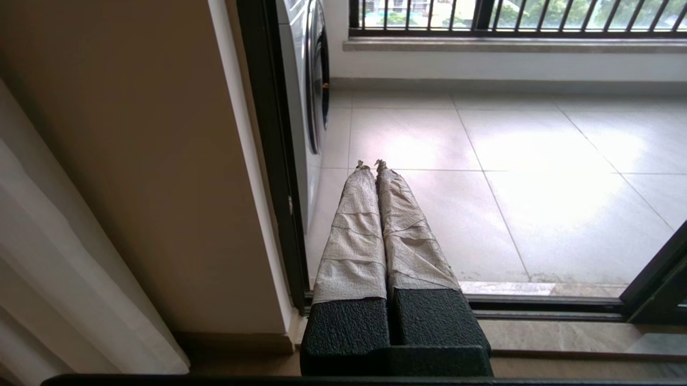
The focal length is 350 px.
Query: How much distance lies between point (x=653, y=179) and point (x=496, y=238), point to point? Answer in m.
Result: roughly 0.83 metres
Query: Compute the depth of point (x=195, y=94) in camera coordinates. Answer in m.
Result: roughly 0.40 metres
Query: Can you see whether point (x=653, y=179) or point (x=496, y=238) is farther from the camera?
Result: point (x=653, y=179)
Query: does point (x=533, y=282) exceed 0.5 metres in distance from the camera
Return a boolean.
Result: true
Query: Between point (x=96, y=190) and point (x=556, y=172), which is at greater depth?
Result: point (x=556, y=172)
